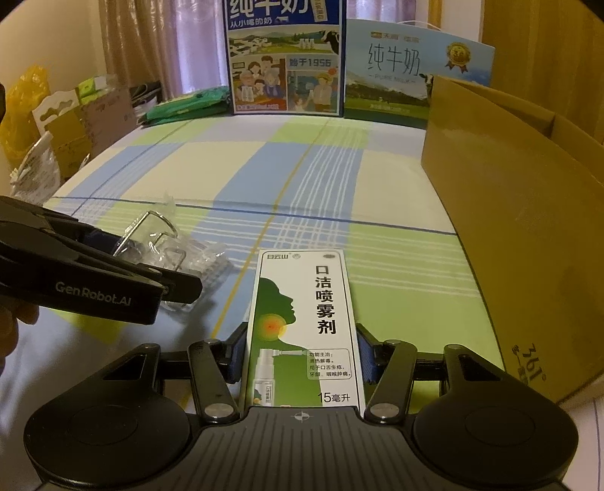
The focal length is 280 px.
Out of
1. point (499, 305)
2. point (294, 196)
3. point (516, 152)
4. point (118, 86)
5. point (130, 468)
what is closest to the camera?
point (130, 468)

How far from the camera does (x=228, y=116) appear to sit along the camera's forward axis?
514 mm

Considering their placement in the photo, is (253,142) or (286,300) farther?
(253,142)

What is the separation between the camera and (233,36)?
1.294ft

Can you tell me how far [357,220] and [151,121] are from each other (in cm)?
53.5

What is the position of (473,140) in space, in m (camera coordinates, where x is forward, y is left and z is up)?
(0.192, -0.146, 0.102)

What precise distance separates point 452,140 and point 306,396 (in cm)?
26.6

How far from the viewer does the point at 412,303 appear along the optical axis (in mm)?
192

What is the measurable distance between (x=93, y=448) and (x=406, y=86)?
0.56 meters

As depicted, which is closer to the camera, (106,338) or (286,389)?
(286,389)

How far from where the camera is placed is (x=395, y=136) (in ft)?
1.38

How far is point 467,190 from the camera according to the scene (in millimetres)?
215

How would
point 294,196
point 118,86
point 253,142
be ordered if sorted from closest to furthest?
point 294,196 → point 253,142 → point 118,86

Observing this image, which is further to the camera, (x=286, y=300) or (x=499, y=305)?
(x=499, y=305)

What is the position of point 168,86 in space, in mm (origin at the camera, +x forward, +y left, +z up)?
(1248, 742, 981)

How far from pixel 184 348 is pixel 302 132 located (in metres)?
0.38

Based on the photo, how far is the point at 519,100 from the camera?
243mm

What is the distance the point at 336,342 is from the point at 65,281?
114 millimetres

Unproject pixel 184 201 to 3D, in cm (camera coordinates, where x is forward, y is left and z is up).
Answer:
(29.5, 13.1, 6.7)

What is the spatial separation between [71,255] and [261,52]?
504 millimetres

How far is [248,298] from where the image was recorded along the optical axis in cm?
19.9

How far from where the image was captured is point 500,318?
0.521ft

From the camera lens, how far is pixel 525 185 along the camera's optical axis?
129mm
